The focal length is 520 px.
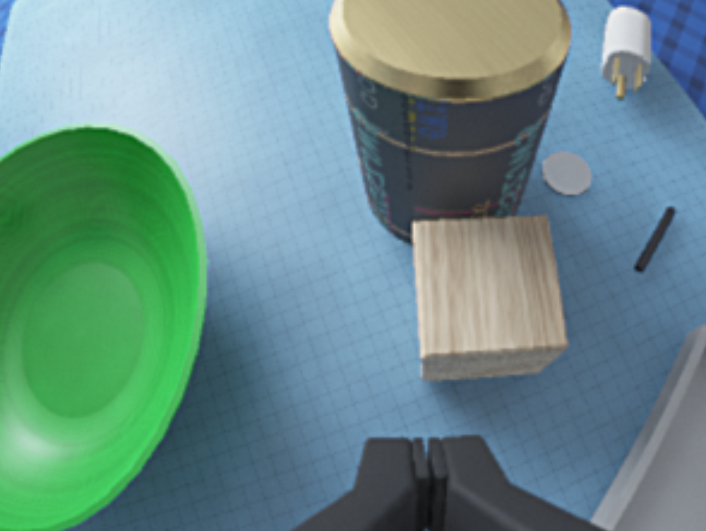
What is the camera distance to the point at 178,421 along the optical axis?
214 mm

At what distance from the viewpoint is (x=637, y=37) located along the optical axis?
23.0 centimetres

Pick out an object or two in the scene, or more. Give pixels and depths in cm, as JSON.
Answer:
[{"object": "plug", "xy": [627, 49], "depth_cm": 22.7}, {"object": "coin", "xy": [565, 174], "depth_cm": 23.3}, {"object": "bowl", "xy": [54, 327], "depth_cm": 23.6}, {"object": "block", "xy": [486, 296], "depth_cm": 16.7}, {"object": "can", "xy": [447, 80], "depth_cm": 12.8}]

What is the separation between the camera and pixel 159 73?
29.9 centimetres

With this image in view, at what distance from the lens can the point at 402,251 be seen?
0.230 metres

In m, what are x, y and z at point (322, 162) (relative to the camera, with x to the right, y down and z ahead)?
(-0.015, -0.052, 0.254)

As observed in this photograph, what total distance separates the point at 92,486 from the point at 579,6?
0.372m

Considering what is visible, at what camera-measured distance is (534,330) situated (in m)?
0.160

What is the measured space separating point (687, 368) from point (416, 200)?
0.432 feet

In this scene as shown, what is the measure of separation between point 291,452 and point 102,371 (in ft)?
0.333

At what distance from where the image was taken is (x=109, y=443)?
7.98 inches

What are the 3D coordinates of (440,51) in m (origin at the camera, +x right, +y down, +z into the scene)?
(0.023, -0.059, 0.131)

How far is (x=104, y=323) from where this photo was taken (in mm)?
233

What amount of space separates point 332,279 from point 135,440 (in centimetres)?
11.1

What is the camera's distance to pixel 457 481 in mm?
84
